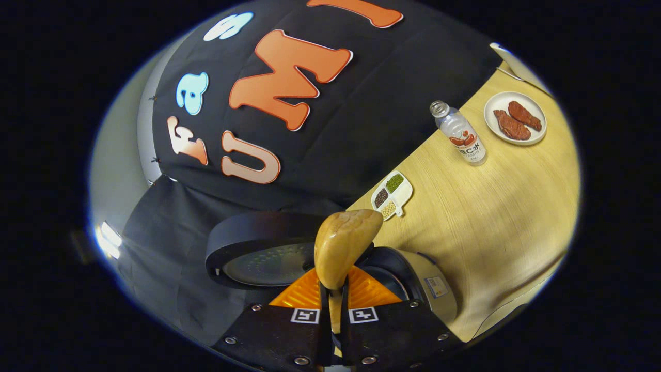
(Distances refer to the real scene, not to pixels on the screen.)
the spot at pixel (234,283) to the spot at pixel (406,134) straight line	65.4 cm
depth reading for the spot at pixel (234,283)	19.2 cm
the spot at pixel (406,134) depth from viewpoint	50.6 cm
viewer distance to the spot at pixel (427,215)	37.9 cm
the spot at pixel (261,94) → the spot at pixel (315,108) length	19.3 cm
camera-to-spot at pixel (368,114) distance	46.7 cm
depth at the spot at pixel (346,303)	7.7 cm
